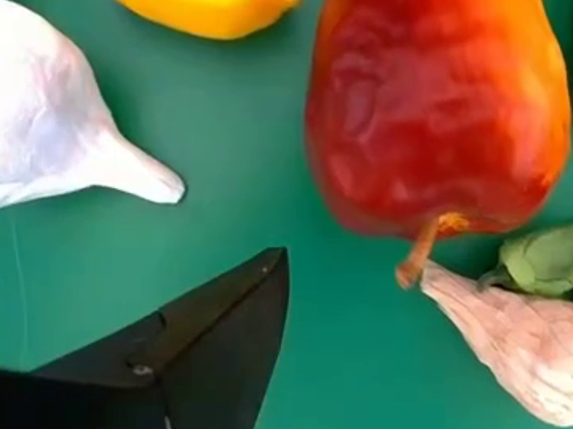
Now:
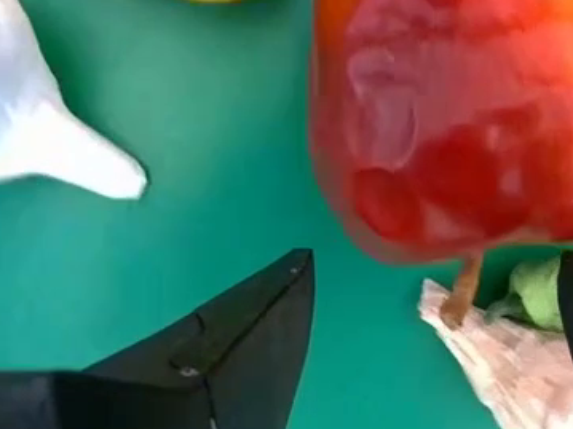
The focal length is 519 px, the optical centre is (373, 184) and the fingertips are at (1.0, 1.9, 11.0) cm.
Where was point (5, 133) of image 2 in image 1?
[75, 152]
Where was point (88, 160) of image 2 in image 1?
[136, 173]
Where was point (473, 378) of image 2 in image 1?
[471, 341]
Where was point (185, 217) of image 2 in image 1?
[217, 216]
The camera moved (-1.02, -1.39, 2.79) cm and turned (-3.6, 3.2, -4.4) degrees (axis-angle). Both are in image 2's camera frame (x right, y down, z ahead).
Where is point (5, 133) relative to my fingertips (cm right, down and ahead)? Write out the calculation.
Same point in image 1: (75, 152)
Lens distortion: small
Without the rotation = (75, 152) rotated by (3.6, -3.2, 4.4) degrees = (38, 92)
Shift in y = 92 − 133 = -41 px
Pixels from centre = 92 − 184 = -92 px
Depth = (focal length × move down − pixels from centre × move ahead) ÷ shift = (519 × (-1.39) − (-92) × 2.79) ÷ (-41) = (-721.41 − (-256.68)) ÷ (-41) = -464.73 ÷ (-41) = 11.3 cm
Right of the camera = (x − centre x) × depth ÷ focal length = (5 − 373) × 11.3 ÷ 519 = -8.0 cm
Down from the camera = (y − centre y) × depth ÷ focal length = (133 − 184) × 11.3 ÷ 519 = -1.1 cm
From the fingertips = (right, down, depth) − fingertips = (-8.0, -1.1, 11.3) − (1.0, 1.9, 11.0) = (-9.0, -3.0, 0.3) cm
Is that point where the fingertips would close? no
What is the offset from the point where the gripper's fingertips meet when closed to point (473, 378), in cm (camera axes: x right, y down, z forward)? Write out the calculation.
Same point in image 1: (471, 341)
Lens distortion: small
Without the rotation = (471, 341) rotated by (3.6, -3.2, 4.4) degrees = (429, 311)
Shift in y = 311 − 378 = -67 px
Pixels from centre = 311 − 184 = 127 px
Depth = (focal length × move down − pixels from centre × move ahead) ÷ shift = (519 × (-1.39) − 127 × 2.79) ÷ (-67) = (-721.41 − 354.33) ÷ (-67) = -1075.74 ÷ (-67) = 16.1 cm
Right of the camera = (x − centre x) × depth ÷ focal length = (473 − 373) × 16.1 ÷ 519 = 3.1 cm
Down from the camera = (y − centre y) × depth ÷ focal length = (378 − 184) × 16.1 ÷ 519 = 6.0 cm
From the fingertips = (right, down, depth) − fingertips = (3.1, 6.0, 16.1) − (1.0, 1.9, 11.0) = (2.1, 4.1, 5.1) cm
Is that point where the fingertips would close? no
